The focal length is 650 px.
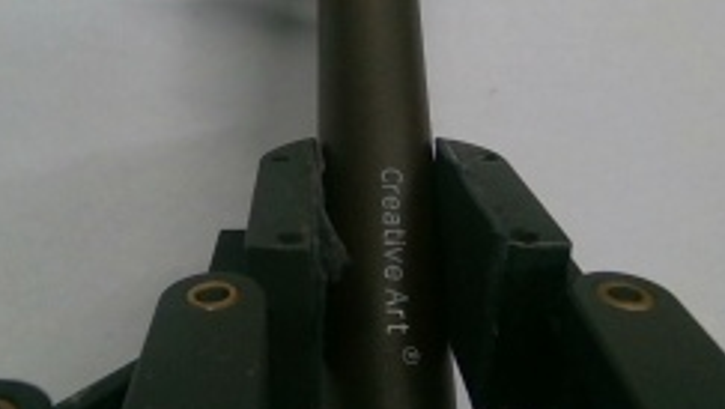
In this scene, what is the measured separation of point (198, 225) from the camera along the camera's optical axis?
0.12 m

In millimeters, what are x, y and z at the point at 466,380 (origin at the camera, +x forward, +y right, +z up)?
(85, 13, -23)

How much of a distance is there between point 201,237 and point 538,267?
0.07 m

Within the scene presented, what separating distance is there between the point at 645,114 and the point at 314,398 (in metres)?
0.14

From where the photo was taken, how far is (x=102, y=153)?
0.12 m

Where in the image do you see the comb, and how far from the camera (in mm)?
(371, 55), 100 mm

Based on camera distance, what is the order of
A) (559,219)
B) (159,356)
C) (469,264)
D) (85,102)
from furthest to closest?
(559,219) → (85,102) → (469,264) → (159,356)

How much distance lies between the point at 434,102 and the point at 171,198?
0.07 meters

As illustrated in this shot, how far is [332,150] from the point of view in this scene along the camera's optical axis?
0.10 metres

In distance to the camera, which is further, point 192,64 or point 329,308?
point 192,64

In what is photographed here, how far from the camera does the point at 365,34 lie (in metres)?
0.10

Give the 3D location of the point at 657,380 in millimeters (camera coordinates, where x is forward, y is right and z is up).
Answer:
(61, 26, -16)

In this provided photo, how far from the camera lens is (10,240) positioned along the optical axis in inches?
4.42

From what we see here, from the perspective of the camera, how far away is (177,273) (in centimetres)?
12.0

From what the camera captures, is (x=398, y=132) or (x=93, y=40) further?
(x=93, y=40)

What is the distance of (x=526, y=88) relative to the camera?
168 mm

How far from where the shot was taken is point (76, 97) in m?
0.13

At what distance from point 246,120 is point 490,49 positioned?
0.228 feet
